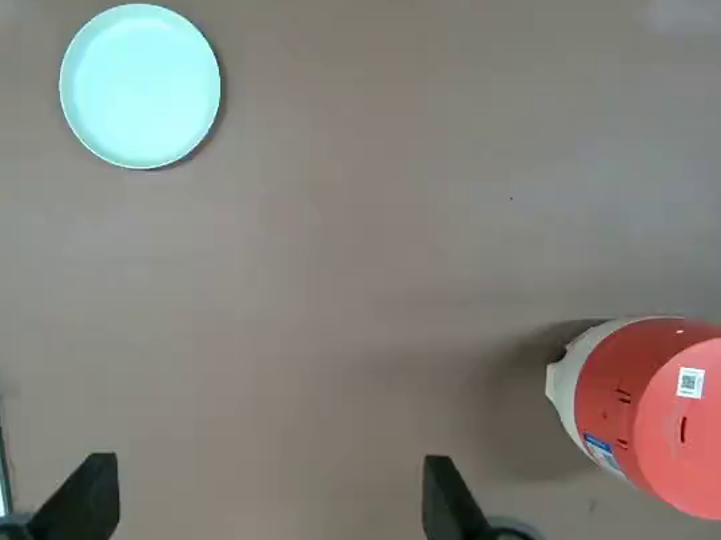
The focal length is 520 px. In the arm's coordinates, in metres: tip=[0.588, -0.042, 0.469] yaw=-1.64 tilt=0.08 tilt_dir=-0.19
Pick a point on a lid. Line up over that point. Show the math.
Lid: at (680, 422)
Going straight down, the gripper lands at: (297, 319)
Offset right in the picture ~ 0.335 m
Offset up in the picture ~ -0.073 m
Picture right, in the arm's axes = (cos(yaw), sin(yaw)) = (cos(-1.64), sin(-1.64)) = (-0.069, -0.998)
Picture up, in the arm's axes = (-sin(yaw), cos(yaw)) = (0.998, -0.069)
Move = offset right * picture right + offset up * picture up = 0.335 * (-0.069, -0.998) + (-0.073) * (0.998, -0.069) = (-0.096, -0.329) m
Target = tip + move = (0.588, -0.042) + (-0.096, -0.329) = (0.492, -0.371) m
Length of the move = sqrt((-0.096)**2 + (-0.329)**2) = 0.343 m
Lined up before moving (within 0.02 m)? 0.343 >= 0.02, so no
